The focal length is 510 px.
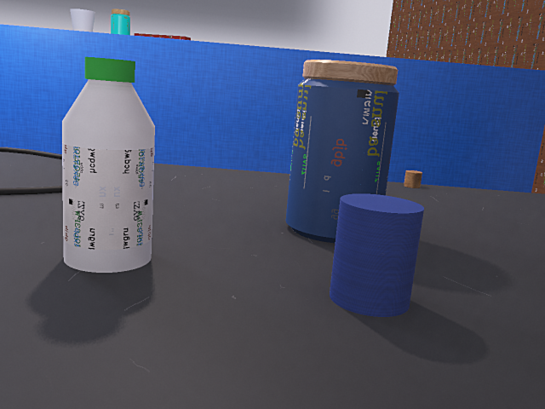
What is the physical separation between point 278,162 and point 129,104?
2.250ft

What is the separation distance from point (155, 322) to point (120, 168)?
0.327ft

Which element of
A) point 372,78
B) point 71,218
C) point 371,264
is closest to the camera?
point 371,264

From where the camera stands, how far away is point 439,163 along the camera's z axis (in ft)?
3.254

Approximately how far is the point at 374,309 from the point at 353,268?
26 millimetres

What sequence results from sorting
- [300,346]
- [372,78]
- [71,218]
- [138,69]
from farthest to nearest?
1. [138,69]
2. [372,78]
3. [71,218]
4. [300,346]

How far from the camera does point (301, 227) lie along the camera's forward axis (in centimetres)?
42.6

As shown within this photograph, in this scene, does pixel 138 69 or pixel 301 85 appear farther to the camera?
pixel 138 69

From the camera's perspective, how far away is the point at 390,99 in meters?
0.402

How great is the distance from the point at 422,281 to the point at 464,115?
0.710 metres

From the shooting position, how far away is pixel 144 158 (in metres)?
0.319

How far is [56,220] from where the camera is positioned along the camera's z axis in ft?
1.382

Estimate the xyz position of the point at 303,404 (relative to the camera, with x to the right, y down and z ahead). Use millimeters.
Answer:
(12, 79, 203)

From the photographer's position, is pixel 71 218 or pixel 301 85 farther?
pixel 301 85

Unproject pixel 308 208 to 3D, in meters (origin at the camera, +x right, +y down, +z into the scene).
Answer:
(0.030, 0.003, 0.418)

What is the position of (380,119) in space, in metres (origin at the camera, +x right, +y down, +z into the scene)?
(0.084, -0.066, 0.400)

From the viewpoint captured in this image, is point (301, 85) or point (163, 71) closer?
point (301, 85)

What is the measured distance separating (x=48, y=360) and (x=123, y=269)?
10.8 centimetres

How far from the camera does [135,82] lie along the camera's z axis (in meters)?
0.953

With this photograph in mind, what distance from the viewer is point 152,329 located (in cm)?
25.3

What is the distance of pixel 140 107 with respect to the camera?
1.044 feet

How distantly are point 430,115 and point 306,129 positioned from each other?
0.632m

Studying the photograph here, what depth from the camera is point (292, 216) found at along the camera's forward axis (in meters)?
0.434
